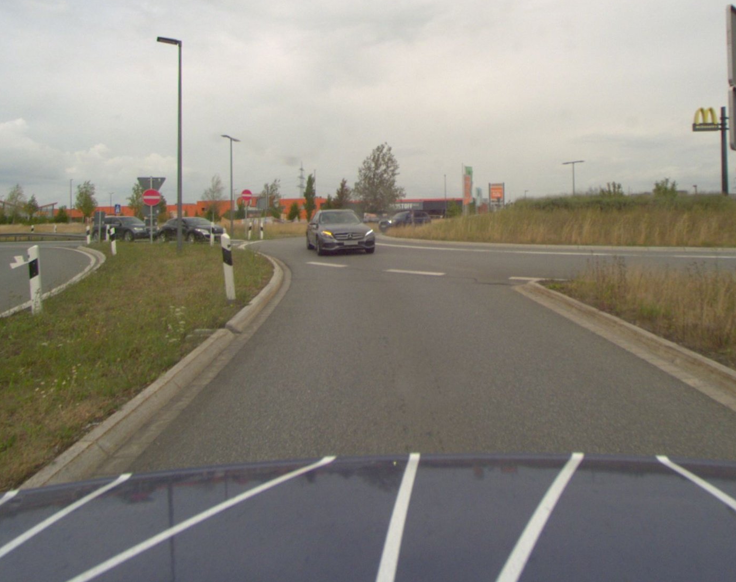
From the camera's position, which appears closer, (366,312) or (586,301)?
(586,301)

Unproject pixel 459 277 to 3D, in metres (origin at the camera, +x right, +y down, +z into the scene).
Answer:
(2.11, -0.32, 10.80)

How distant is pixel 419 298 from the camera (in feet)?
28.6

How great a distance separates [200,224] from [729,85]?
2545 cm

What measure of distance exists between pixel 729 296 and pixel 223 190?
7064cm

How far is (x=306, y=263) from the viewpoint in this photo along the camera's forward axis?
1447cm

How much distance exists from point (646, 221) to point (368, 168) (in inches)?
1804

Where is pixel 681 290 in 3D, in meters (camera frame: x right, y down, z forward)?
(4.43, 0.01, 6.45)

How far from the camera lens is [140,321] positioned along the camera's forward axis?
6957 millimetres

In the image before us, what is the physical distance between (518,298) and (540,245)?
363 inches

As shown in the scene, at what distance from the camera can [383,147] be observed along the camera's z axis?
59922mm

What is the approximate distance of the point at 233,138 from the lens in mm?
34167

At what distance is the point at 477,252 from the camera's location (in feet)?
51.5

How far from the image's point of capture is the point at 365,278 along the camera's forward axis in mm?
10997

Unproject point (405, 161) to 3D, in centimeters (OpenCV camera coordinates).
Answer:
(479, -1602, 5827)

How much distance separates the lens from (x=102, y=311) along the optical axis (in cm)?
856

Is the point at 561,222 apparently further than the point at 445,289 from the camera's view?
Yes

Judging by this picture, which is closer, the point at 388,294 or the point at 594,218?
the point at 388,294

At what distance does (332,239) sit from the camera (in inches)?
583

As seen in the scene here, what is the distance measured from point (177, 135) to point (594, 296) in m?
13.9

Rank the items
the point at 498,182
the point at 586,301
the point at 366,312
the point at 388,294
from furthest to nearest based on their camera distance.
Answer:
the point at 498,182 > the point at 388,294 > the point at 366,312 > the point at 586,301

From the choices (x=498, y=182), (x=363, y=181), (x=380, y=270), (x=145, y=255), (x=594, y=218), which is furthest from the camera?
(x=498, y=182)

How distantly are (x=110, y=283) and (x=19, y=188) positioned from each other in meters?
70.7
